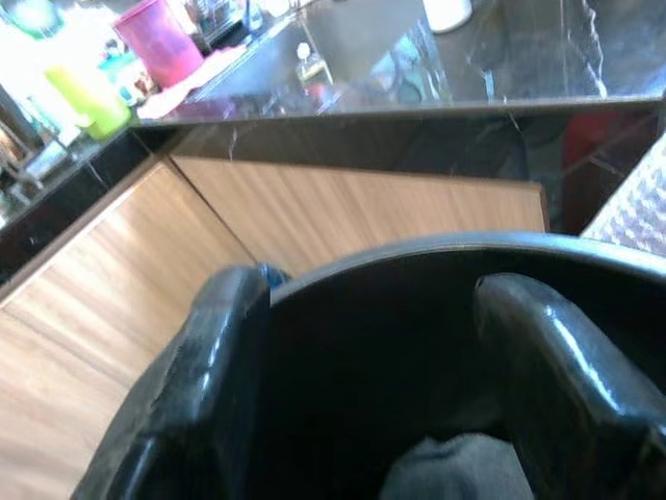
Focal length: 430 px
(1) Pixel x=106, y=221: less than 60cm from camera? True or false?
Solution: False
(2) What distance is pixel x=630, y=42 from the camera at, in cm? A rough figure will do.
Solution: 34cm, roughly.
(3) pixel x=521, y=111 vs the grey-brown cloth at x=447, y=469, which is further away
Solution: Pixel x=521, y=111 sits farther back.
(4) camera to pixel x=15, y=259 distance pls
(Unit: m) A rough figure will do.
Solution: The camera is 0.91m from pixel x=15, y=259.
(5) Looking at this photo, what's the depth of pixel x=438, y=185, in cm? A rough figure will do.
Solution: Looks like 52cm.
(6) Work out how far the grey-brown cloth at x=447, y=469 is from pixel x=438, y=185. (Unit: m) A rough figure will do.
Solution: I'd say 0.34m.
